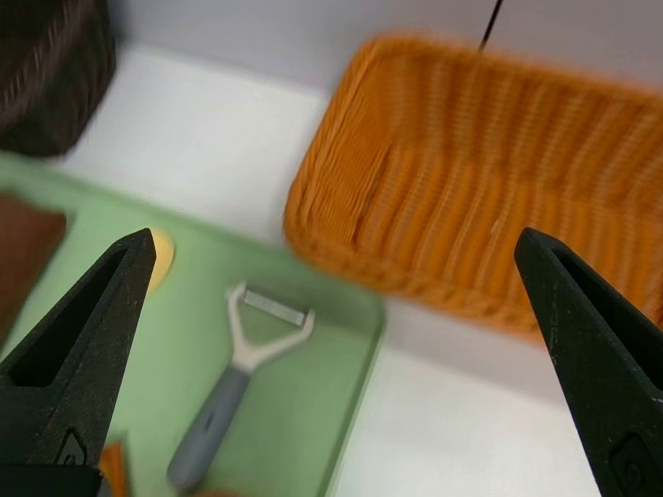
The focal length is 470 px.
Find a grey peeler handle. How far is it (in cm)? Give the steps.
Position in the image: (193, 455)
Edges: (176, 489), (240, 369)
Apparent size = √((240 − 176)² + (489 − 369)²) = 136 px
Real size ≈ 8.5 cm
Distance from the camera = focal length × real size ÷ apparent size = 470 × 8.5 ÷ 136 = 29.4 cm
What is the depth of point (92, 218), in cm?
39.9
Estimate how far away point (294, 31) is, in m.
0.402
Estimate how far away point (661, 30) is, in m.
0.292
